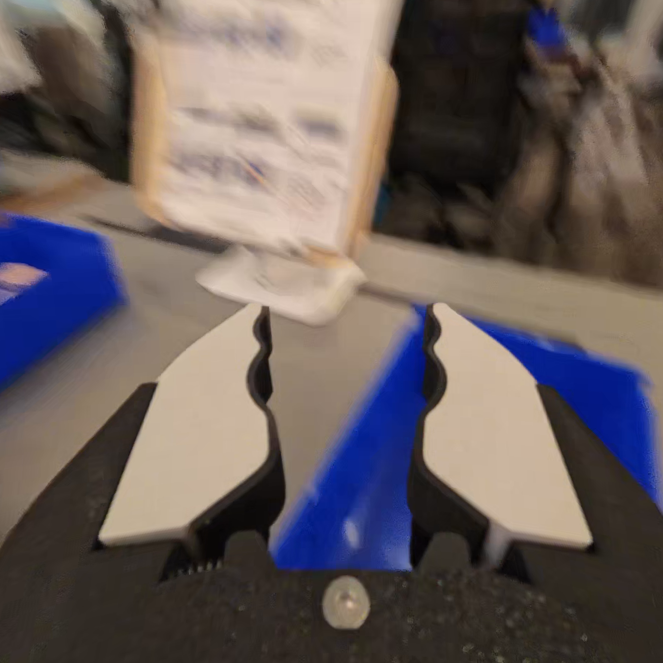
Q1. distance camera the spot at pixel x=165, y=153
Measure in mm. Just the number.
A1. 530

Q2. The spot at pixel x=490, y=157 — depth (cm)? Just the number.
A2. 136.4

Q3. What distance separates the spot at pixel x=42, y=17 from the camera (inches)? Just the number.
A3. 89.2

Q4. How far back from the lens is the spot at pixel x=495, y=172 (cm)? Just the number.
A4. 138.5

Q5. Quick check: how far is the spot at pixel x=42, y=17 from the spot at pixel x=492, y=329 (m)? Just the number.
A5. 3.120

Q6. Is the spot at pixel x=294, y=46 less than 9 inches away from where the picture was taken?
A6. No.

